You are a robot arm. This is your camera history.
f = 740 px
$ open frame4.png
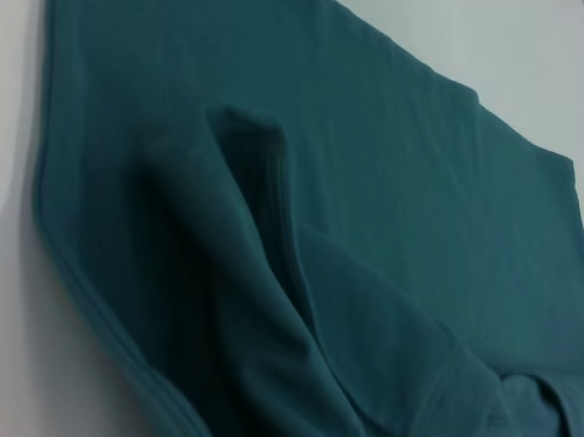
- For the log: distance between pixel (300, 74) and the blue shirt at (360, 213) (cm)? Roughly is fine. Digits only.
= 9
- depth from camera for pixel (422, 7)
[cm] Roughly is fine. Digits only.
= 62
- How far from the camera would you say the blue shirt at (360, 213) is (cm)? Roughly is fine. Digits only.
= 41
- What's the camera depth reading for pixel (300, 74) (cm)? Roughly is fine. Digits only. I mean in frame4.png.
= 43
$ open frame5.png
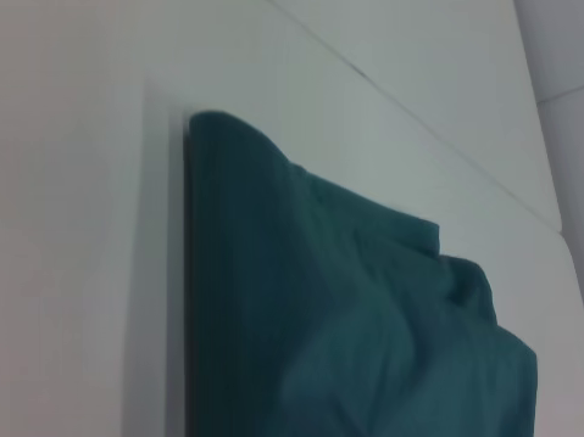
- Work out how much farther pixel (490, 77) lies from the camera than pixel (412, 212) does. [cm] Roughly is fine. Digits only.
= 28
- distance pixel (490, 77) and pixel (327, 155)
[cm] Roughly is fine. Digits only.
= 42
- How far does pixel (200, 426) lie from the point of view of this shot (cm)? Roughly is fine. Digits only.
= 28
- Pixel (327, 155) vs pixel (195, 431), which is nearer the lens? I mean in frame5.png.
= pixel (195, 431)
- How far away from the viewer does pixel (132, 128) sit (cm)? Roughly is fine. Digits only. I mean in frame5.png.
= 30
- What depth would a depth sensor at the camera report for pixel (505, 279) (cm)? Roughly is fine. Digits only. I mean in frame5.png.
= 64
